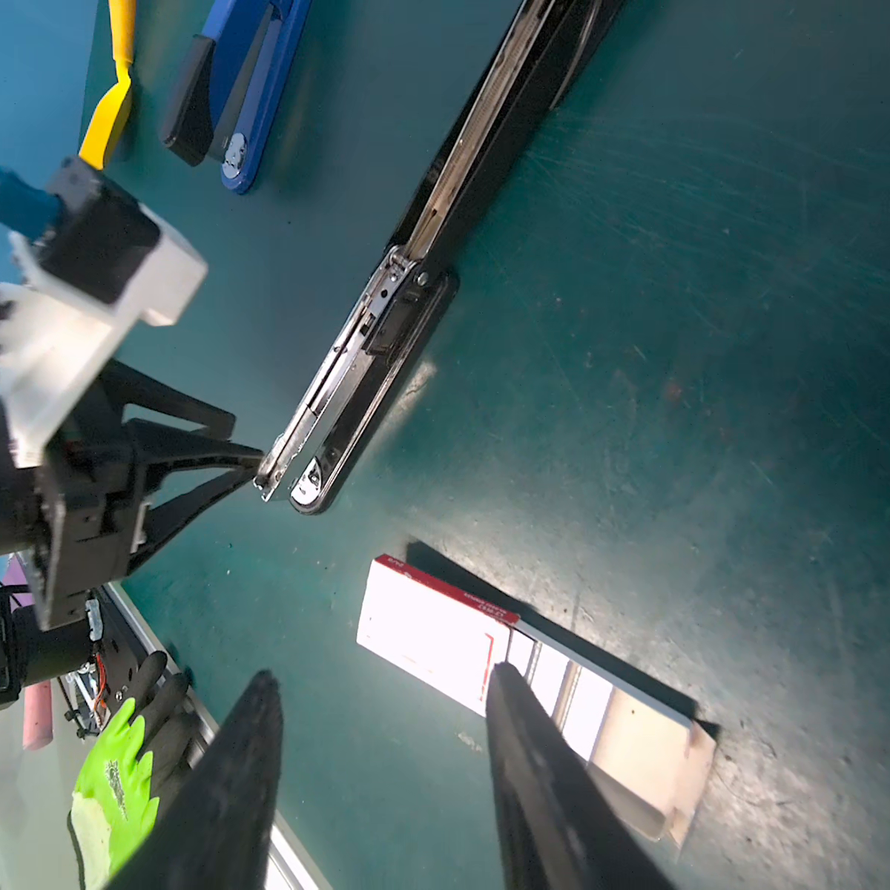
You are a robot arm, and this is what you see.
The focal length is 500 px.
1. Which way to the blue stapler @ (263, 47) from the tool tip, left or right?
Left.
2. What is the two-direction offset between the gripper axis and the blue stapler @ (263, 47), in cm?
Left: 6.7 centimeters; up: 13.7 centimeters.
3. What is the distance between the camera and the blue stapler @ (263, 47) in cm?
31.9 centimeters.
